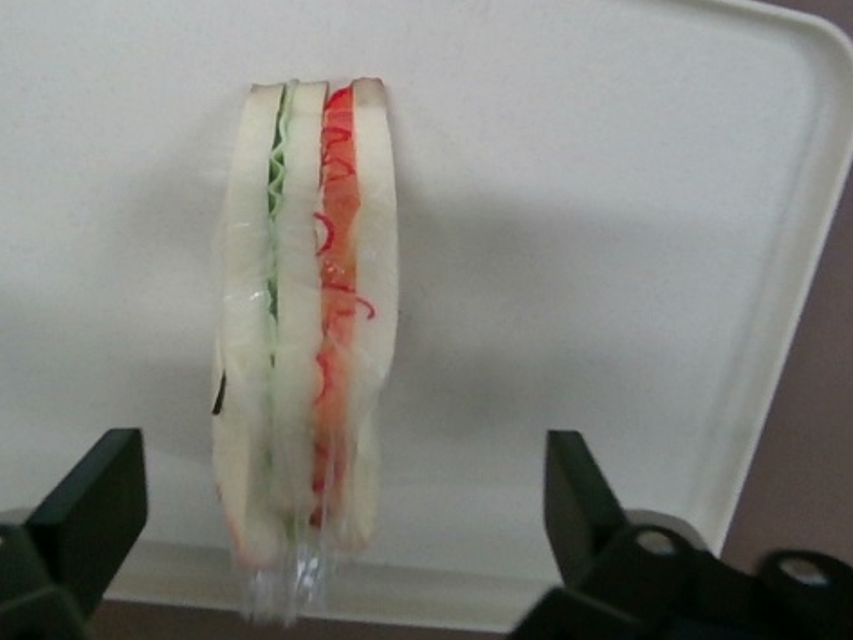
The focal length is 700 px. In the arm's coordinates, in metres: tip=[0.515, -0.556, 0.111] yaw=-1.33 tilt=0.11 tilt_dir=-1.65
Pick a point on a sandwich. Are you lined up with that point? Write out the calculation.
Sandwich: at (307, 354)
Where the gripper would land: (349, 419)
Error right in the image ≈ -0.010 m
Error up in the image ≈ 0.014 m
Image right, in the arm's axes = (cos(yaw), sin(yaw)) = (cos(-1.33), sin(-1.33)) = (0.238, -0.971)
Image up, in the arm's axes = (-sin(yaw), cos(yaw)) = (0.971, 0.238)
Move = error right * image right + error up * image up = -0.010 * (0.238, -0.971) + 0.014 * (0.971, 0.238) = (0.011, 0.013) m
New position = tip + move = (0.515, -0.556) + (0.011, 0.013) = (0.526, -0.543) m
Distance to move = sqrt(0.011^2 + 0.013^2) = 0.017 m
Lined up (within 0.02 m)? 0.017 < 0.02, so yes
